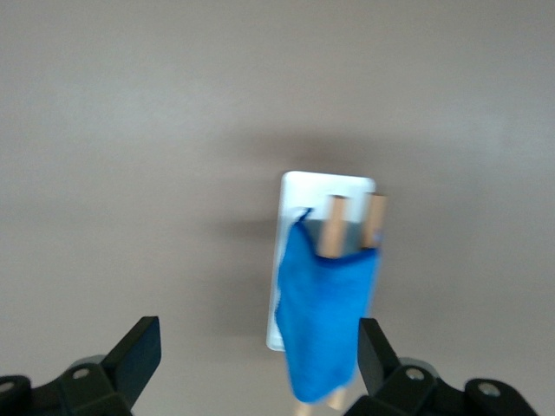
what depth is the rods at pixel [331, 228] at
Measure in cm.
~28.6 centimetres.
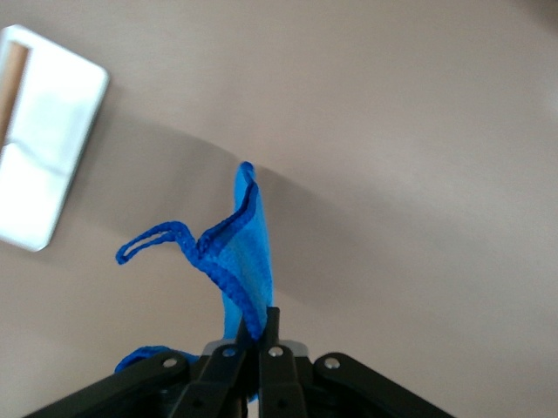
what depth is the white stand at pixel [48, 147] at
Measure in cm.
~39.4 centimetres.
